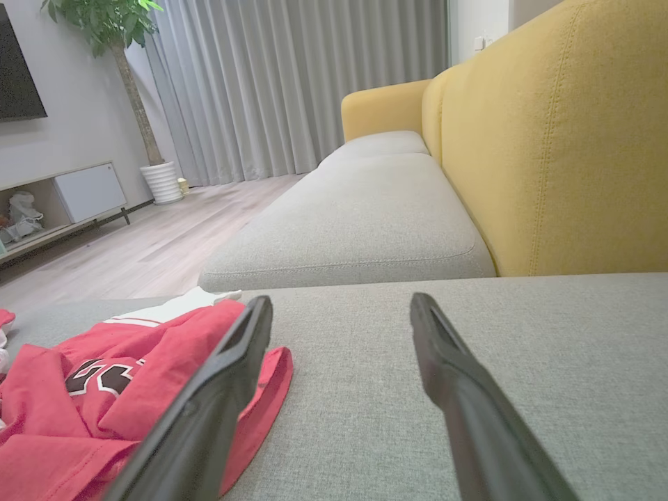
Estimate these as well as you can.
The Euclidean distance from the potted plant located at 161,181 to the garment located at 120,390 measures 355cm.
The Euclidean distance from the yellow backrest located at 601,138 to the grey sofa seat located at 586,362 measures 30cm.
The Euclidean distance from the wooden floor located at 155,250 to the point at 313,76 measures 243cm.
